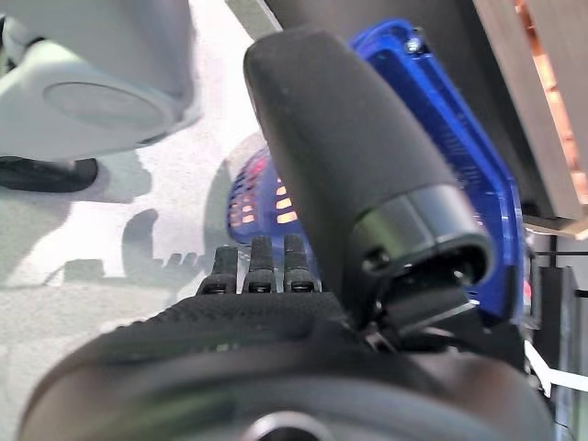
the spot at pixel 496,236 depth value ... 37.8 centimeters
